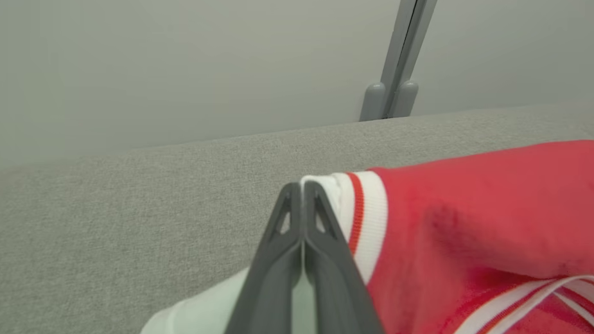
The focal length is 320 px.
Prompt: Estimate the true distance between the spot at pixel (161, 219) and the spot at pixel (46, 0).
A) 40.3 centimeters
B) 25.3 centimeters
Response: A)

Prompt: The spot at pixel (551, 124) vs the spot at pixel (46, 0), which is nearer the lens?
A) the spot at pixel (46, 0)
B) the spot at pixel (551, 124)
Response: B)

Prompt: The spot at pixel (22, 35): more than 70 centimeters from the lens or not?
A) No
B) Yes
Response: A)

Prompt: Distance, the spot at pixel (268, 117) to the spot at pixel (85, 273)?
A) 30.2 centimeters
B) 44.5 centimeters
C) 65.5 centimeters
Response: B)

